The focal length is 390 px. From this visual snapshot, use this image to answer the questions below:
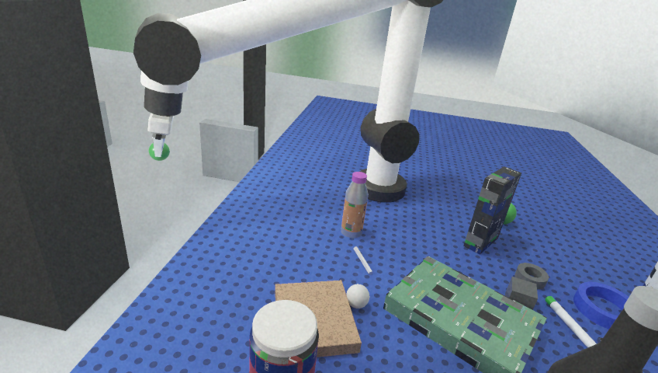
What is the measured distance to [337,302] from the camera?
0.644m

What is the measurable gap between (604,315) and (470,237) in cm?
26.5

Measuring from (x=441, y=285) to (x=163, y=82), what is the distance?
23.79 inches

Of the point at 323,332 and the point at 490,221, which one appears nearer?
the point at 323,332

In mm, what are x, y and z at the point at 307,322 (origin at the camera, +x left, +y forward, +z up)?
(25, 463, -162)

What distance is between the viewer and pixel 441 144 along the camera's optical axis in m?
1.422

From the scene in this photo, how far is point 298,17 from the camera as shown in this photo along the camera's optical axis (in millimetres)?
729

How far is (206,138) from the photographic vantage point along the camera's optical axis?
7.516ft

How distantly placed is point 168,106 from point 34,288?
96.6 centimetres

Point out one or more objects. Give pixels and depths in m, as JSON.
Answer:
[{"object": "jar", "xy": [284, 339], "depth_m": 0.439}, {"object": "marker", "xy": [569, 322], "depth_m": 0.671}, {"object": "box", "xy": [491, 209], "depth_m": 0.792}]

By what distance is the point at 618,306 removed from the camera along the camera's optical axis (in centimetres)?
73.5

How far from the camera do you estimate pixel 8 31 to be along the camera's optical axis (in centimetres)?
96.5

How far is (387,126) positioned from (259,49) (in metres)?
1.683

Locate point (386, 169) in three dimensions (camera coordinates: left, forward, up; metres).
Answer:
(-0.146, 0.985, 0.042)

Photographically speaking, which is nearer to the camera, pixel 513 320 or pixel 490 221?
pixel 513 320

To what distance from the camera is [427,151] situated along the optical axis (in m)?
1.348

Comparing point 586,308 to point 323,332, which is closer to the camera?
point 323,332

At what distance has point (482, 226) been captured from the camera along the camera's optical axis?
817 millimetres
